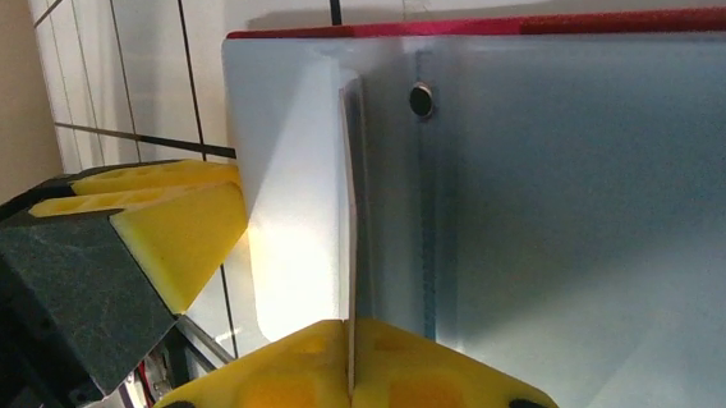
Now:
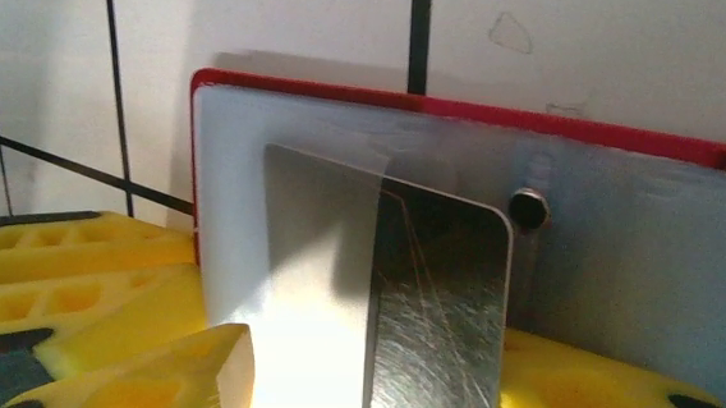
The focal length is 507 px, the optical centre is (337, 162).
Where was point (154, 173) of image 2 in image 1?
[216, 131]
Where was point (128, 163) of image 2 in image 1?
[200, 126]
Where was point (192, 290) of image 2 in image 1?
[222, 201]
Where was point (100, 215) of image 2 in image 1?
[179, 161]
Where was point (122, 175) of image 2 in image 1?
[198, 139]
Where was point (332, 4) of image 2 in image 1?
out of view
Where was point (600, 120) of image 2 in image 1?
[431, 1]
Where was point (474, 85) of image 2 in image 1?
out of view
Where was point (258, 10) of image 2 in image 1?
out of view
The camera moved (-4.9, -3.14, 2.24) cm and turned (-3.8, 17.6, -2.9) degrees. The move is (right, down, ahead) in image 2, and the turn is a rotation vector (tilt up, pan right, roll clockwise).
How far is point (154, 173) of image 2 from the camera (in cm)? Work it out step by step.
Same point in image 1: (216, 131)
Lens distortion: small
Corrected for the turn = (216, 131) rotated by (3.8, -17.6, 2.9) degrees = (33, 79)
Parallax in x = 33 - 154 = -121 px
Pixels from centre = 33 - 337 = -304 px
Depth = (focal length * move right - pixels from centre * move ahead) / parallax = (507 * (-4.9) - (-304) * 2.24) / (-121) = (-2484.3 - (-680.96)) / (-121) = -1803.34 / (-121) = 14.9 cm
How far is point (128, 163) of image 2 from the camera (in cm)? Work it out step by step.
Same point in image 1: (200, 126)
Lens distortion: small
Corrected for the turn = (200, 126) rotated by (3.8, -17.6, 2.9) degrees = (13, 71)
Parallax in x = 13 - 128 = -115 px
Pixels from centre = 13 - 337 = -324 px
Depth = (focal length * move right - pixels from centre * move ahead) / parallax = (507 * (-4.9) - (-324) * 2.24) / (-115) = (-2484.3 - (-725.76)) / (-115) = -1758.54 / (-115) = 15.3 cm
